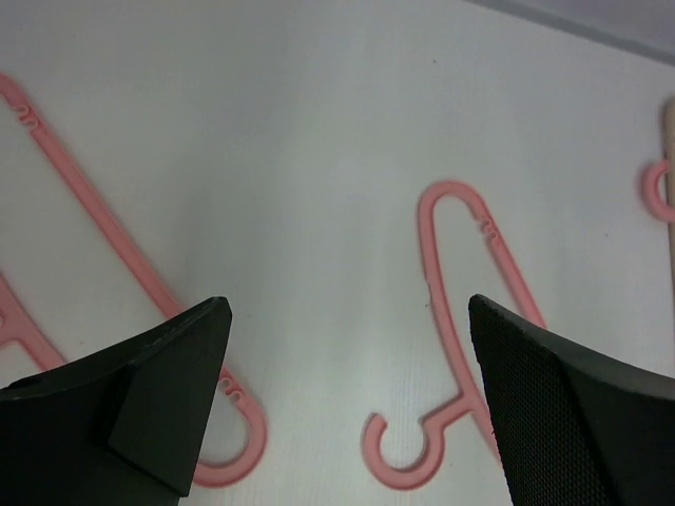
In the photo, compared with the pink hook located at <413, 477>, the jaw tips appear higher.
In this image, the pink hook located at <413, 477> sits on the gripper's right.
